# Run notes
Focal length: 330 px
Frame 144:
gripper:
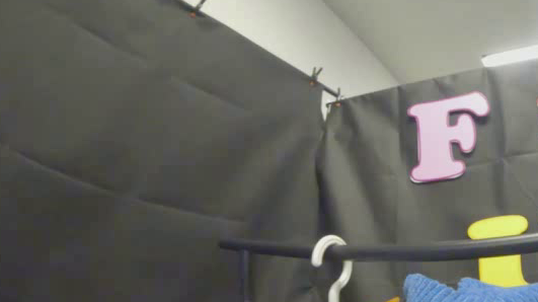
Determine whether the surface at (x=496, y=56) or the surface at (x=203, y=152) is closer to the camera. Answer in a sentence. Comparing the surface at (x=496, y=56) with the surface at (x=203, y=152), the nearer to the camera is the surface at (x=203, y=152).
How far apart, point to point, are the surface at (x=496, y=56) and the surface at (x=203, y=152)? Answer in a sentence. Measured point to point, the surface at (x=496, y=56) and the surface at (x=203, y=152) are 256.6 cm apart.
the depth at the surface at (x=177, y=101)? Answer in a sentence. From where the picture was taken, the surface at (x=177, y=101) is about 95.9 cm away.
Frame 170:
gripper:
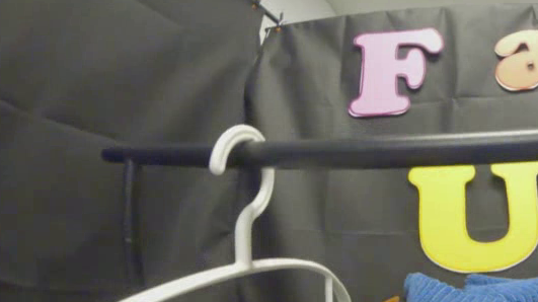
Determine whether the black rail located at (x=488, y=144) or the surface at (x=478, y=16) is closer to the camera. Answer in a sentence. Looking at the black rail located at (x=488, y=144) and the surface at (x=478, y=16), the camera sits closer to the black rail located at (x=488, y=144).
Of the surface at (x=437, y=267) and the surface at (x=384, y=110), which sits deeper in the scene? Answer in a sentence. Seen from the camera, of the surface at (x=437, y=267) and the surface at (x=384, y=110) the further one is the surface at (x=384, y=110).
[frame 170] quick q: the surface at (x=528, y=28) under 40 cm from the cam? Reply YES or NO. NO
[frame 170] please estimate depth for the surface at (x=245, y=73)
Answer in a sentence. The camera's distance to the surface at (x=245, y=73) comes out to 112.1 cm.
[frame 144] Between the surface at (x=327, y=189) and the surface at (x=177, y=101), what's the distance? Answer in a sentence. The vector from the surface at (x=327, y=189) to the surface at (x=177, y=101) has a length of 60.1 cm.
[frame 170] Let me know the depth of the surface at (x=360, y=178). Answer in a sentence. The range from the camera to the surface at (x=360, y=178) is 79.3 cm.
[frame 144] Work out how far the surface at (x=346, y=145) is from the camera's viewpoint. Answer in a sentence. From the lens, the surface at (x=346, y=145) is about 119.3 cm away.
